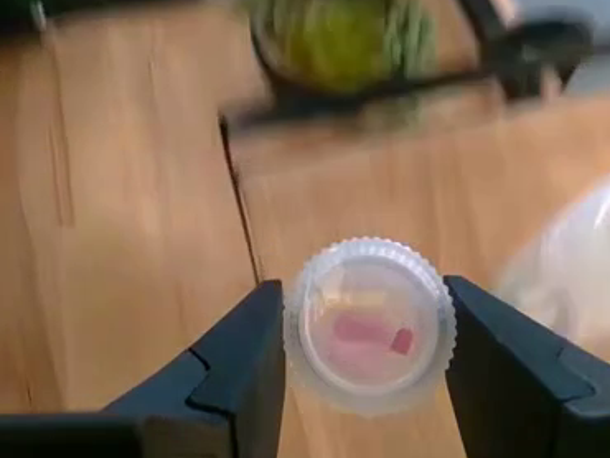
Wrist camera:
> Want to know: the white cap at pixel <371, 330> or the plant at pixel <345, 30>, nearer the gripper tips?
white cap
